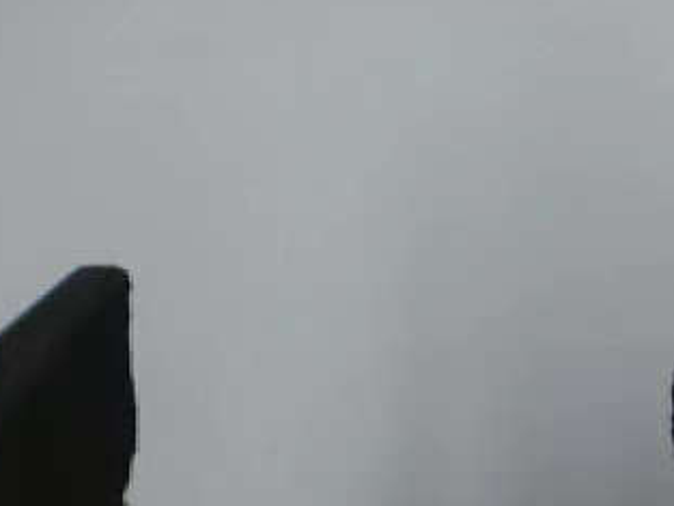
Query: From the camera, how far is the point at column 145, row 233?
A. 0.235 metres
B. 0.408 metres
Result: B.
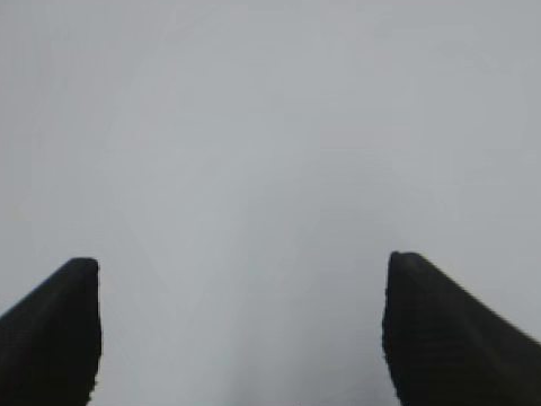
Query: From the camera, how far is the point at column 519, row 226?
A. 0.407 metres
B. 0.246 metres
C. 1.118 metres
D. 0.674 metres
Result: A.
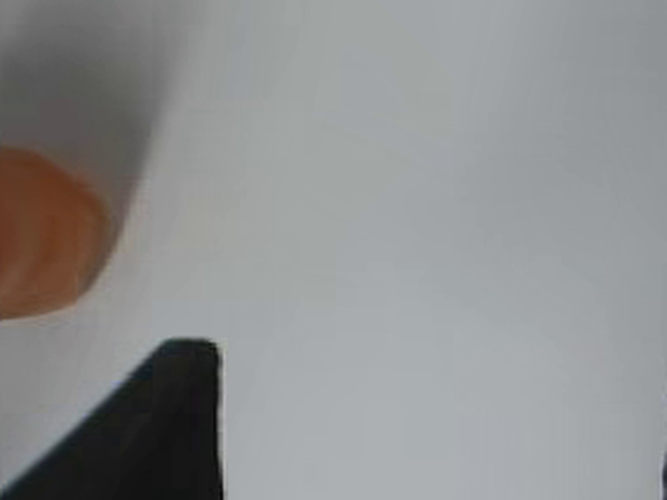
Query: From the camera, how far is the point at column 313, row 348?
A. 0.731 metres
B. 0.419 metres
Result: B.
